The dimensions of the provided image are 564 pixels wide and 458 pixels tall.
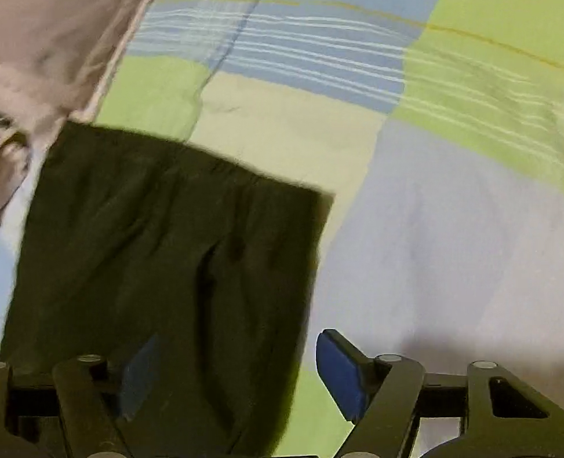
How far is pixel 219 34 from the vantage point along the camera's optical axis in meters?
0.347

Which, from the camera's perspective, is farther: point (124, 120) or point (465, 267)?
point (124, 120)

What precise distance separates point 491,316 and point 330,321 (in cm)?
8.7

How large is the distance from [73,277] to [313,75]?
0.266 meters

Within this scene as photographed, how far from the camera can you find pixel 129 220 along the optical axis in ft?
1.090

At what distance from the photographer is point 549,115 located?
0.182 m

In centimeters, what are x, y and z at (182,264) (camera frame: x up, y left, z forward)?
(-2.4, 6.6, 28.3)

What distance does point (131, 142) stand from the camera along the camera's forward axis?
365mm

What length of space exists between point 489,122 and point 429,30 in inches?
2.90

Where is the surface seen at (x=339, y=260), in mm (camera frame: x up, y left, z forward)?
(-17, -31, 236)

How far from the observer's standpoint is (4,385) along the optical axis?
0.070 metres

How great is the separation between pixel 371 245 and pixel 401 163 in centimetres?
4.7

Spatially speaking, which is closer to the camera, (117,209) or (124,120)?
(117,209)

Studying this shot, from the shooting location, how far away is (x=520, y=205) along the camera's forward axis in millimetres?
185

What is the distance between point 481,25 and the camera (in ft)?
0.700

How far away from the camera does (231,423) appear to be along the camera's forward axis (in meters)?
0.226

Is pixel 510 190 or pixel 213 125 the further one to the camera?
pixel 213 125

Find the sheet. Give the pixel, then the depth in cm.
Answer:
(494, 94), 20.2 cm

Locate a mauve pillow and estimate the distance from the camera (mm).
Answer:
[2, 25], 425 mm
